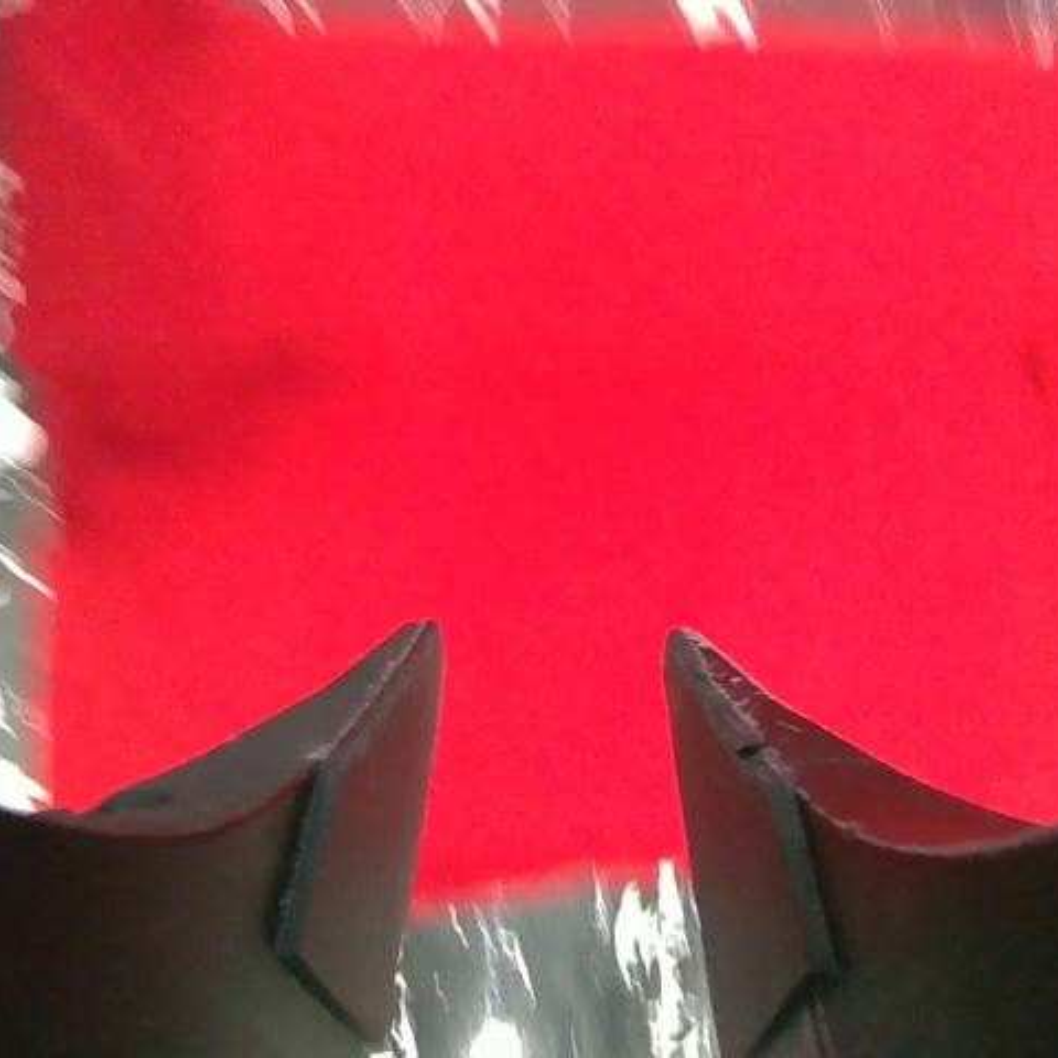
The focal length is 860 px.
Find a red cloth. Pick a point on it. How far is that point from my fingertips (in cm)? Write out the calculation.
Where the fingertips would meet: pixel (552, 648), depth ~ 14.9 cm
Red cloth: pixel (847, 364), depth ~ 35.0 cm
Ahead = object depth - fingertip depth = 35.0 - 14.9 = 20.1 cm
Right of the fingertips ~ 11.8 cm
Down from the fingertips ~ -9.0 cm
Distance = sqrt(ahead**2 + right**2 + down**2) = sqrt(20.1**2 + 11.8**2 + (-9.0)**2) = 25.0 cm
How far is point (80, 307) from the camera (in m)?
0.283
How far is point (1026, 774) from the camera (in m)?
0.404
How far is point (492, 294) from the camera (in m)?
0.311
